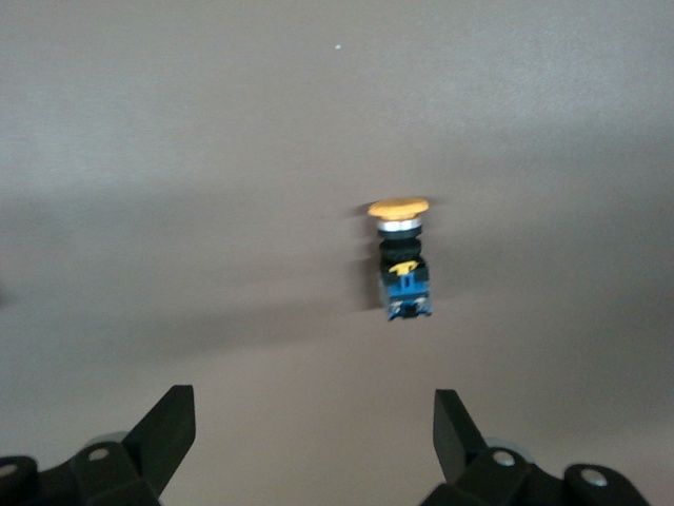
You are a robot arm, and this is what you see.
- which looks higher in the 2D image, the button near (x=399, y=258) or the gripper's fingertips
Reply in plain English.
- In the 2D image, the button near (x=399, y=258) appears higher than the gripper's fingertips.
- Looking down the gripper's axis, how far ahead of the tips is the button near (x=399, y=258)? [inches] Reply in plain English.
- Looking down the gripper's axis, the fingertips are behind the button near (x=399, y=258) by 4.2 in.
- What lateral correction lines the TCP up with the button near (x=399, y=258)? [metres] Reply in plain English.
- For the fingers to line up with the button near (x=399, y=258), the hand should shift 0.049 m to the right.
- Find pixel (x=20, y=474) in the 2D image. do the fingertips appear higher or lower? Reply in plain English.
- The fingertips are higher in the 2D image.
